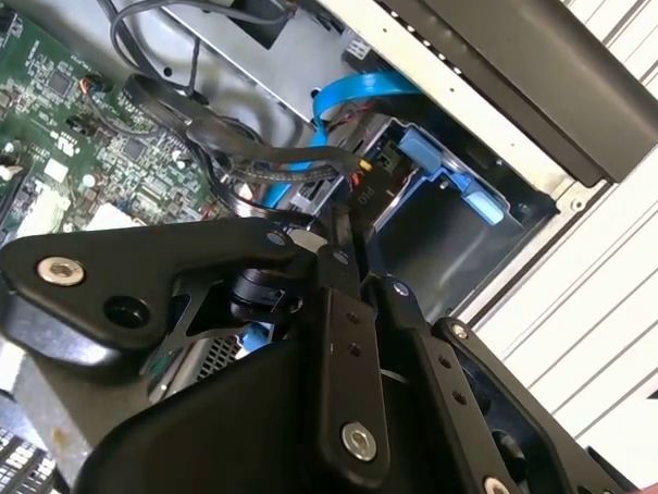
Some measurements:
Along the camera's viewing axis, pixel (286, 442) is 0.068 meters out.
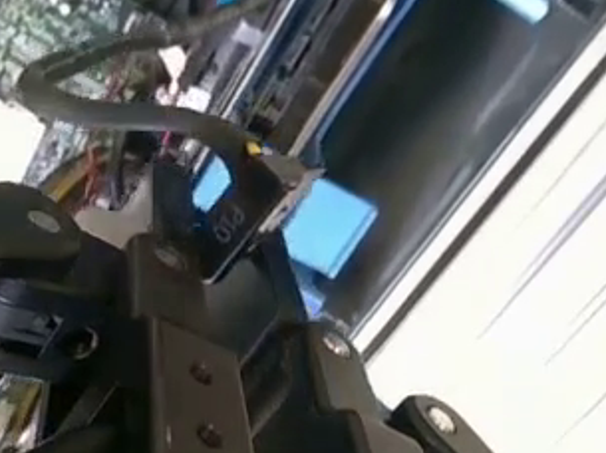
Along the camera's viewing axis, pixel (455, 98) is 0.276 meters out.
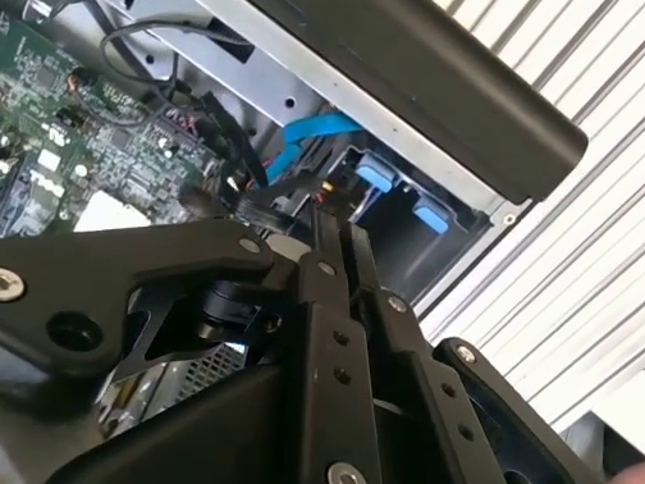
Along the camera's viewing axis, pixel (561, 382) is 0.446 meters out.
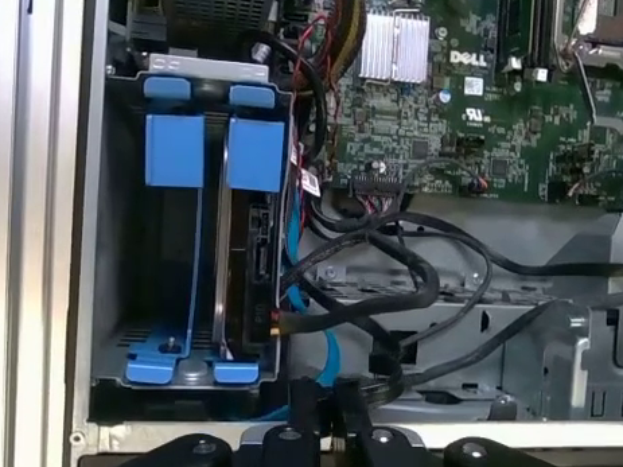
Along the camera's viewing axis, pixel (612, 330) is 0.300 meters out.
